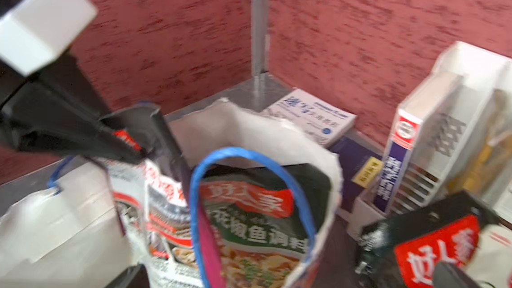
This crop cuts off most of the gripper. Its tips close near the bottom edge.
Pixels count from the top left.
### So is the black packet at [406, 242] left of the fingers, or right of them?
right

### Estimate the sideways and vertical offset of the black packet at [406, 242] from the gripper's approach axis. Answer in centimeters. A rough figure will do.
It's 12 cm right and 16 cm down in the gripper's frame.

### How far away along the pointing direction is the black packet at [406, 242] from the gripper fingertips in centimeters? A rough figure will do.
Roughly 15 cm ahead of the tips.

